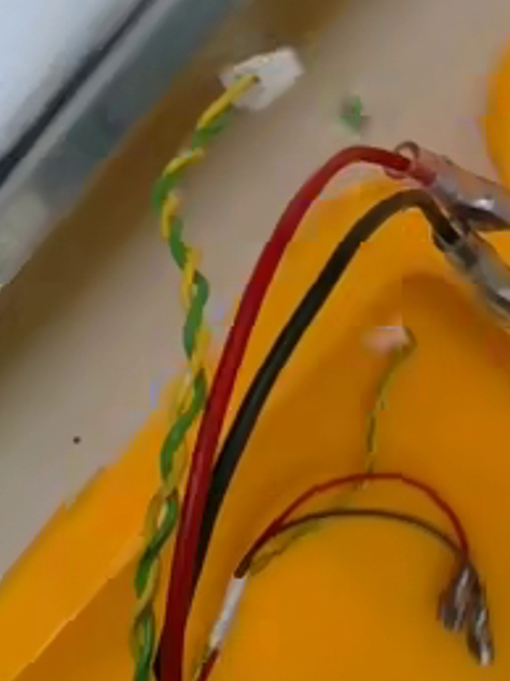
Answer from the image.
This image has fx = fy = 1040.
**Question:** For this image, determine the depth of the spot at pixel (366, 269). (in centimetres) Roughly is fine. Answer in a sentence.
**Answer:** Its depth is about 19cm.

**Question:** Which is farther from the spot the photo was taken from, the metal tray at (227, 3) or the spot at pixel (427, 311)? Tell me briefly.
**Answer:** The spot at pixel (427, 311).

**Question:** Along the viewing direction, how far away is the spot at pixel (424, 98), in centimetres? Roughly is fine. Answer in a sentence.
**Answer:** It's about 25cm away.

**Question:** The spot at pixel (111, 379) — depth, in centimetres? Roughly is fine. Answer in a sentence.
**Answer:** Its depth is about 28cm.

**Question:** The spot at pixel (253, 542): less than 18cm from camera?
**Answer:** no

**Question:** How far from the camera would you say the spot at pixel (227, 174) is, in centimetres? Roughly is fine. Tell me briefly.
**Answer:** 26cm, roughly.

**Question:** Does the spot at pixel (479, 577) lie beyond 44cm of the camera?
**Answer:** no

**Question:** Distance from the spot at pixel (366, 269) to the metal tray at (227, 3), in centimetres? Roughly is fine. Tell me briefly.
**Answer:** Best guess: 6cm.

